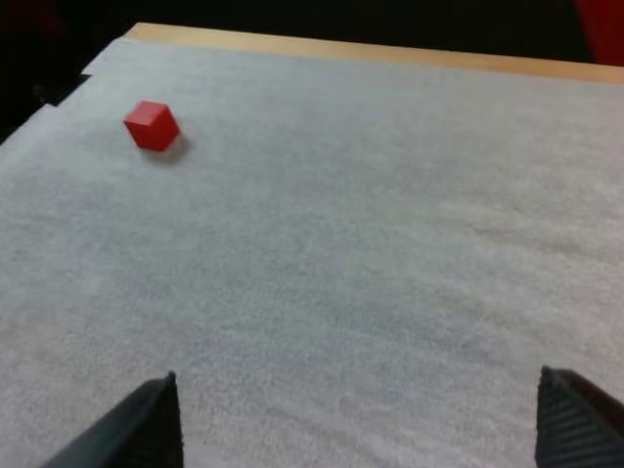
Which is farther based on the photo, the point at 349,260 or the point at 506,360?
the point at 349,260

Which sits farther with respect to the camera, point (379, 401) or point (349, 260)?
point (349, 260)

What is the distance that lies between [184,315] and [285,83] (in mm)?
343

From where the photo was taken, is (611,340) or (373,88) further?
(373,88)

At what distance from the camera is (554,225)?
1.761 ft

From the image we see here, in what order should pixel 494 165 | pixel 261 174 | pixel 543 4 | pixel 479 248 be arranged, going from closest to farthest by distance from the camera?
pixel 479 248, pixel 494 165, pixel 261 174, pixel 543 4

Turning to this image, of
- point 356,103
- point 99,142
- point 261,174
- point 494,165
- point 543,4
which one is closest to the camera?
point 494,165

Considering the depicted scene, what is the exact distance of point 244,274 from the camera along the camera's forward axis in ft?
1.901

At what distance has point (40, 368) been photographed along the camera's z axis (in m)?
0.557

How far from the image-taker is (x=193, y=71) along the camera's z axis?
0.835 meters

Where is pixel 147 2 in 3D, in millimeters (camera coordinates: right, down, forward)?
(-286, -404, 1107)

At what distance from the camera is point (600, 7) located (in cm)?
89.3

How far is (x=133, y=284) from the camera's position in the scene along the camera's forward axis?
0.602 meters

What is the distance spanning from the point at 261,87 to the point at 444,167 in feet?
0.915

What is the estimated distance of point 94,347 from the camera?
56.0 cm

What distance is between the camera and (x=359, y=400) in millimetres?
471

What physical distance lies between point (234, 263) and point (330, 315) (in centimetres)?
11.7

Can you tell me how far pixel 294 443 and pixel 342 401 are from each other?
4.7cm

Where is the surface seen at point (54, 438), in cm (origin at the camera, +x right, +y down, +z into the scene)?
(-20.6, 16.4, 50.7)

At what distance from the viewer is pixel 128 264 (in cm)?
62.1

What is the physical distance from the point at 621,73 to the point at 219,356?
19.59 inches

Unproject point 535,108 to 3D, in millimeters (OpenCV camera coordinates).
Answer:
(229, -129, 640)

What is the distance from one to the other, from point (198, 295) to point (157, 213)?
132 millimetres
